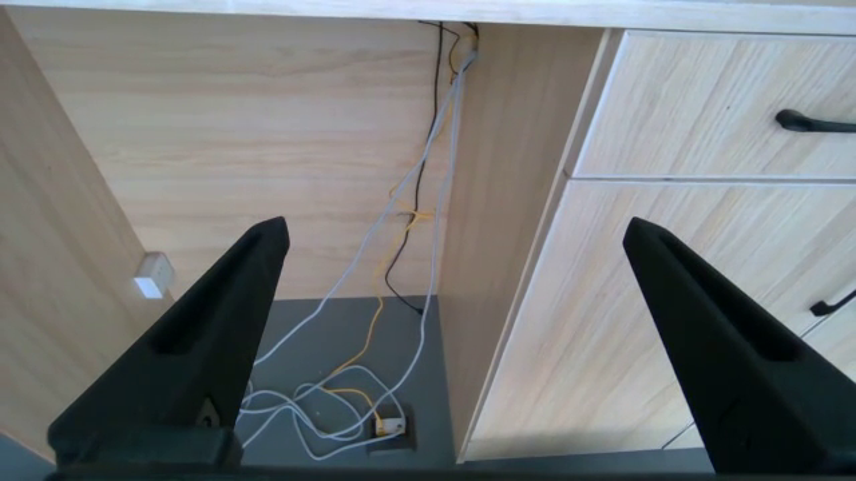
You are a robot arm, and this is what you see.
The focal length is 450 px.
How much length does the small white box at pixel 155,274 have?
Somewhere around 4.2 in.
